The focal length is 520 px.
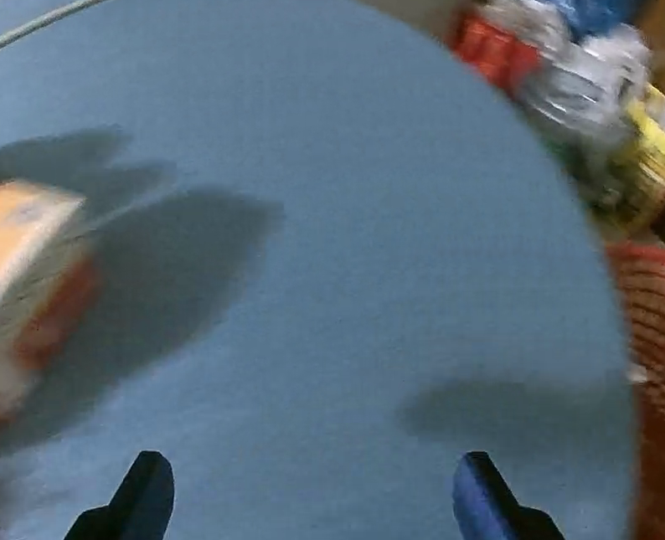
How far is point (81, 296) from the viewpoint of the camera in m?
0.188

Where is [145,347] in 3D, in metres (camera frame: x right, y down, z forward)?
(-0.073, 0.029, 0.189)

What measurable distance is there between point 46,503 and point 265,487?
78mm

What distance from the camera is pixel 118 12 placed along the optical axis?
1.336 ft

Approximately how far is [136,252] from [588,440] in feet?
0.687

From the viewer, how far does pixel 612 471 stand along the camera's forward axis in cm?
17.3

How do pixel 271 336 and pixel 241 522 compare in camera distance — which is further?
pixel 271 336

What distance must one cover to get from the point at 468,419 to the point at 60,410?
15.4 cm

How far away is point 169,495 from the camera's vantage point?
104mm

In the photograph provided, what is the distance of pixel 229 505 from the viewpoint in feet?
0.506

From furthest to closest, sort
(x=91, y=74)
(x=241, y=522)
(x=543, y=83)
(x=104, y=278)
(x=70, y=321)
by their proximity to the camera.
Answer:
(x=543, y=83), (x=91, y=74), (x=104, y=278), (x=70, y=321), (x=241, y=522)

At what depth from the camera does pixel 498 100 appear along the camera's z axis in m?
0.345

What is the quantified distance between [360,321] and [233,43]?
26.5 cm

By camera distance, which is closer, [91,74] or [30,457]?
[30,457]

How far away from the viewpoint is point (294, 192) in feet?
0.834

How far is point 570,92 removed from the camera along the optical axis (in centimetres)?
99.5

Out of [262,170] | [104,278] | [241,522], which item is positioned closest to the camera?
[241,522]

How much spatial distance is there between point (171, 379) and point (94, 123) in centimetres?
18.8

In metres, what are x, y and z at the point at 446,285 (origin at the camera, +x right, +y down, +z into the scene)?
(0.051, 0.006, 0.225)

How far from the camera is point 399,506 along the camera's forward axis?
0.524 feet

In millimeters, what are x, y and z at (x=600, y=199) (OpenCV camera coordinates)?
(690, -196, 1201)

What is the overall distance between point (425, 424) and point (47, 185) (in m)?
0.223

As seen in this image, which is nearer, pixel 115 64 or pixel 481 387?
pixel 481 387
